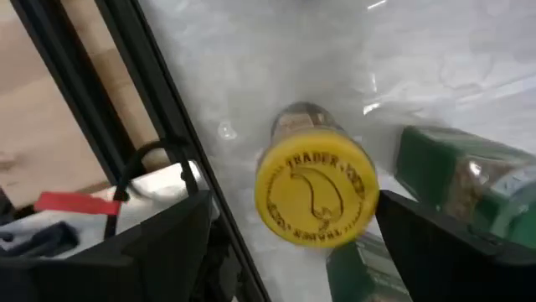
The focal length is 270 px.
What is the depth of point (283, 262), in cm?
24.4
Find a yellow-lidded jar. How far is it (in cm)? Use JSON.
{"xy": [316, 186], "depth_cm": 10.2}
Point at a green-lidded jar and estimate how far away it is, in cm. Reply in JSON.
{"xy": [469, 181], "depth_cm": 12.2}
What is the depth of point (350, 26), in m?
0.185
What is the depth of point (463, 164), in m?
0.127
